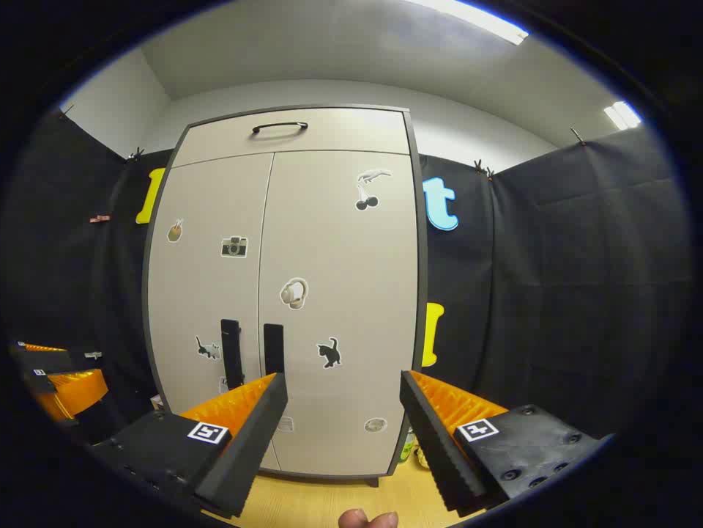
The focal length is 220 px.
Input: Which is the more faraway one, the surface at (x=447, y=144) or the surface at (x=317, y=207)?
Output: That's the surface at (x=447, y=144).
Input: Where in the image can you see a beige double-door shoe cabinet?
Output: (x=340, y=292)
Input: Depth estimate for the surface at (x=324, y=150), please. I need it in inches.
Output: About 14.4 in from the camera.
